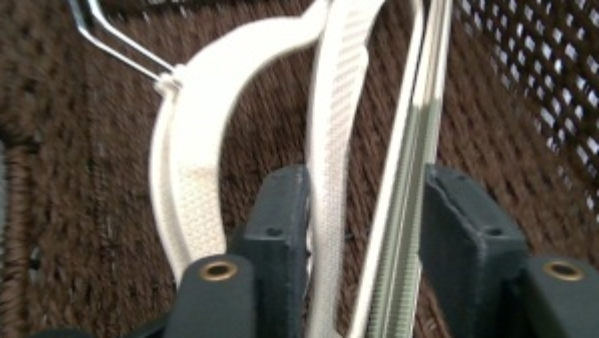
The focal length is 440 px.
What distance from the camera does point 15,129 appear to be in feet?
0.507

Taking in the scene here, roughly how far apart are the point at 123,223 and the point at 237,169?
0.204 ft

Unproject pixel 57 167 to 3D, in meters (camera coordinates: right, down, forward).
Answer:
(-0.099, -0.001, 0.182)

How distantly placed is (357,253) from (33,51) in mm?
170

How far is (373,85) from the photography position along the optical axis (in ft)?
0.887

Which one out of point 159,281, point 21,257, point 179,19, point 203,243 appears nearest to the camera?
point 203,243

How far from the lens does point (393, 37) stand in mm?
292

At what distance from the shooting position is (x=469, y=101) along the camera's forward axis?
0.265m

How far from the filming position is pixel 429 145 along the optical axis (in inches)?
9.63

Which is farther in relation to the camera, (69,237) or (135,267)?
(135,267)

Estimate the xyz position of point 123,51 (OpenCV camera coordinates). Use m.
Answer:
(-0.108, -0.072, 0.272)

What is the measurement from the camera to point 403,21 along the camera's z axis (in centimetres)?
30.1

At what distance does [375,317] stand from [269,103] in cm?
13.4

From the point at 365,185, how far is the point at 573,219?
0.114 m

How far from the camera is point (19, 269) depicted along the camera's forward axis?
13.9 cm

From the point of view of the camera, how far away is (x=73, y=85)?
229mm

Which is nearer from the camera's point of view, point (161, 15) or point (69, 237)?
point (69, 237)

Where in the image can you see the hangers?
(337, 107)
